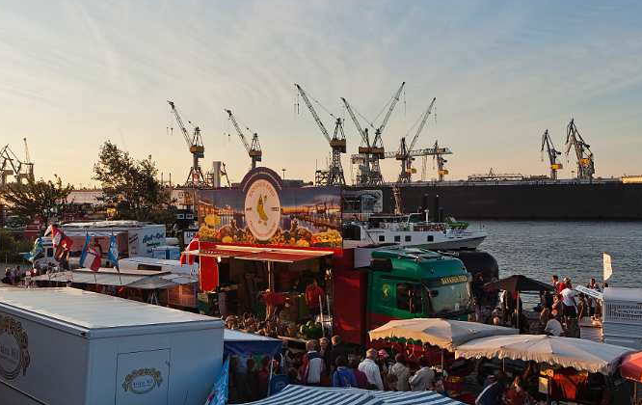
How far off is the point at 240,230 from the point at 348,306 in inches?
199

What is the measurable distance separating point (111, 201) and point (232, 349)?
62.1 meters

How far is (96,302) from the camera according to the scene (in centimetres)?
1103

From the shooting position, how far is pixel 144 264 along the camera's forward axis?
25348 millimetres

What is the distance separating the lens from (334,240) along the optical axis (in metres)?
18.2

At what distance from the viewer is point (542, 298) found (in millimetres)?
23389

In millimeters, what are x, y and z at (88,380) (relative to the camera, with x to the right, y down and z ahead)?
(-3087, 2355, 8127)

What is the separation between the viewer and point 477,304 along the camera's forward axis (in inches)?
977

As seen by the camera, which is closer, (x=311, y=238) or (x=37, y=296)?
(x=37, y=296)

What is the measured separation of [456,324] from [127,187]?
58094mm

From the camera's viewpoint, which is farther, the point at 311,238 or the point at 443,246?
the point at 443,246

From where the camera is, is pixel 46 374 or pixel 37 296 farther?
pixel 37 296

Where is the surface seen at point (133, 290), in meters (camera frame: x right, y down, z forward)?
(-6.98, 3.28, 22.71)

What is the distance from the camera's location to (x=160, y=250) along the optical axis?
35.3 m

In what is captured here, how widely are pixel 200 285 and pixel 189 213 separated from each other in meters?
59.2

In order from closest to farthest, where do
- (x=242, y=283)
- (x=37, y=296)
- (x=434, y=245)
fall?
1. (x=37, y=296)
2. (x=242, y=283)
3. (x=434, y=245)

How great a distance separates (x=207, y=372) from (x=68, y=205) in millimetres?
73233

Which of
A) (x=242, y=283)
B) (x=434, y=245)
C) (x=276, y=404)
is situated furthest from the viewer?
(x=434, y=245)

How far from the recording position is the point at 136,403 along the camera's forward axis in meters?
8.67

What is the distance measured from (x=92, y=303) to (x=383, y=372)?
19.3 feet

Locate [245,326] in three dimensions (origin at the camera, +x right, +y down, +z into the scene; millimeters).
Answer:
(-2270, 3706, 18359)

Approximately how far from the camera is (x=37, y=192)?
63.7 metres

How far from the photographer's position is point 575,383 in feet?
39.7
